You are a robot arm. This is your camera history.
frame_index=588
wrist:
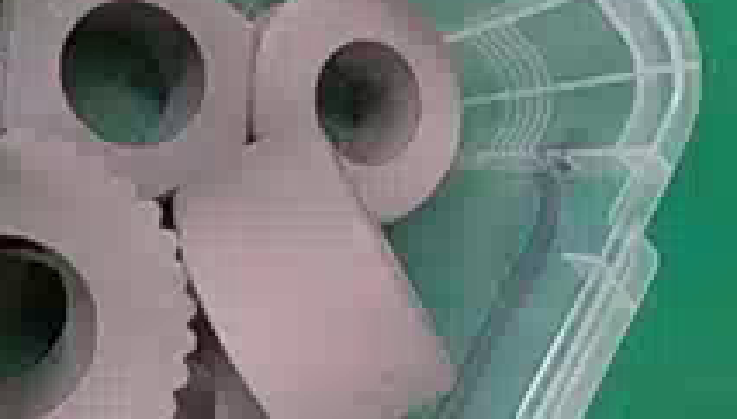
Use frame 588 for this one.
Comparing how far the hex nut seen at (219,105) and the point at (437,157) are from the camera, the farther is the point at (437,157).
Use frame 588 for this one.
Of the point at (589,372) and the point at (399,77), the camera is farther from the point at (399,77).
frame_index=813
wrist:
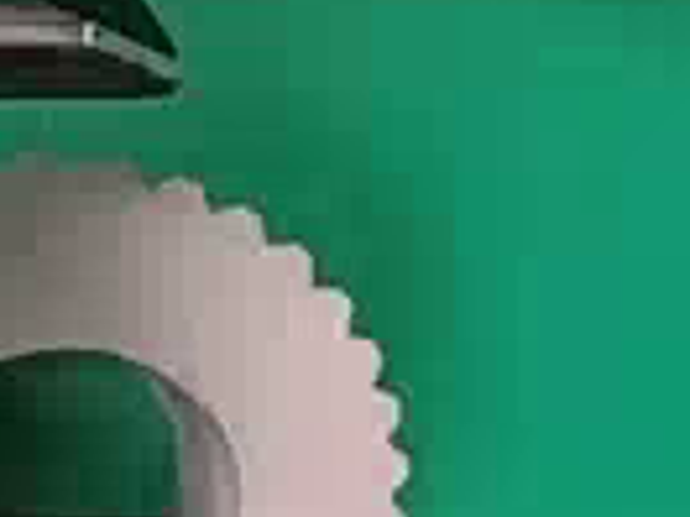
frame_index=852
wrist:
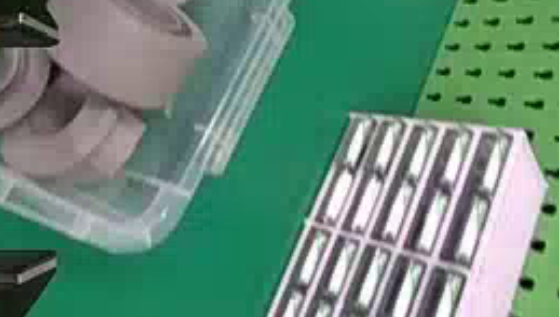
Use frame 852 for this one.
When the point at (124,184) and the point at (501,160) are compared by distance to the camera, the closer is the point at (124,184).
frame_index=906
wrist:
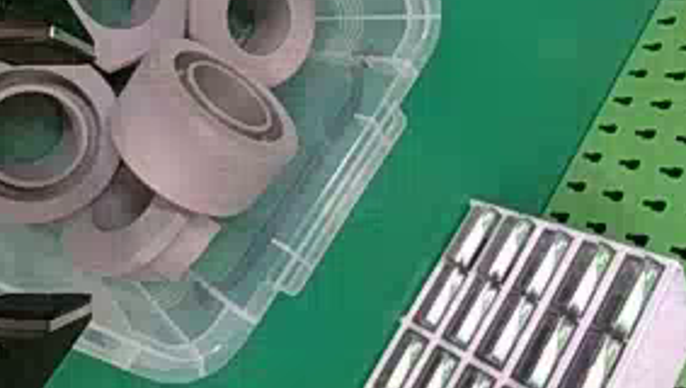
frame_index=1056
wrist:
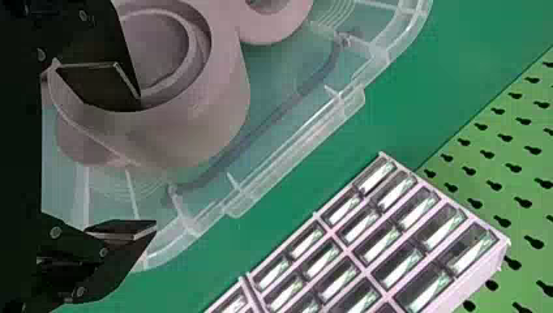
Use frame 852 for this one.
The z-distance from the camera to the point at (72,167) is 29.6cm.
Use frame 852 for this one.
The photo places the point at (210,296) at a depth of 52.1cm.
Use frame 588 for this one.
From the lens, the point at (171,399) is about 20.3cm away.
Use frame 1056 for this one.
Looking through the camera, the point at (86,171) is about 20.0cm away.
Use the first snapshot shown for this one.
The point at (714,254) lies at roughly 50.5cm from the camera.
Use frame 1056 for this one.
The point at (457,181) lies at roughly 56.1cm from the camera.
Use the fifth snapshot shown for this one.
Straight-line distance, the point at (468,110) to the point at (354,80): 52.9cm.
